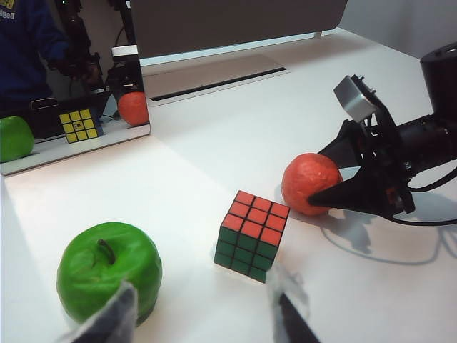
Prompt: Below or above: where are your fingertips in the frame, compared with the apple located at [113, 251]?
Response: Below.

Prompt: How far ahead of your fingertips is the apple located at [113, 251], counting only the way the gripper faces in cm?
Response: ~12.4 cm.

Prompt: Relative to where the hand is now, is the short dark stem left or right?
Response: Left.

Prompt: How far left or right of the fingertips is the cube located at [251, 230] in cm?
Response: Right: 2.3 cm.

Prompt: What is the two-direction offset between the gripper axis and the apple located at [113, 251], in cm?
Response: Left: 8.5 cm, down: 9.5 cm.

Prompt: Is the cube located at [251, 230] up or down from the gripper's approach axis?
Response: Down.

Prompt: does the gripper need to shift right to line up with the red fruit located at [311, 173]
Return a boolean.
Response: True

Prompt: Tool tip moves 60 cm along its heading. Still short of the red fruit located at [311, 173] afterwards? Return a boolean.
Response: False

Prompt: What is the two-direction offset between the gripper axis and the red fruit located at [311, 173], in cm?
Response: Right: 9.6 cm, down: 10.3 cm.

